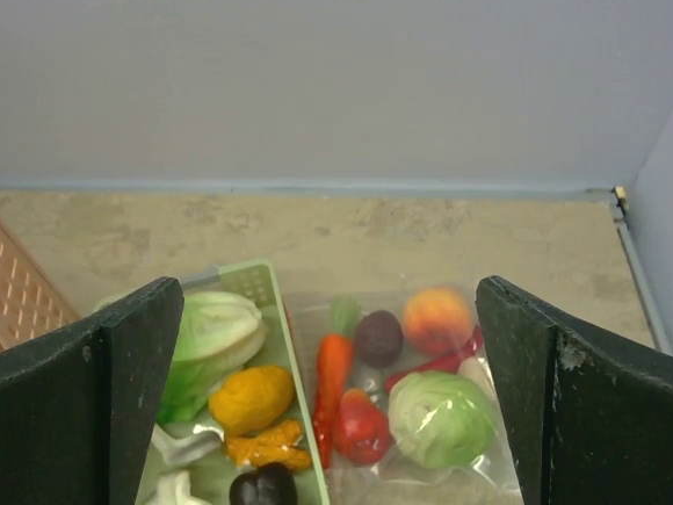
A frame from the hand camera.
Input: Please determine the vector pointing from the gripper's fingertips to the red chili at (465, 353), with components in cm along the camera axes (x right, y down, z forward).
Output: (14.3, 11.2, 38.4)
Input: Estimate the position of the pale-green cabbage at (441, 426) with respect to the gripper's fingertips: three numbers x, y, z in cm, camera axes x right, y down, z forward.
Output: (9.6, 15.2, 28.5)
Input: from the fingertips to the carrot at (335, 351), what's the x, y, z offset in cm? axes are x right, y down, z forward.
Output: (0.5, 11.4, 40.2)
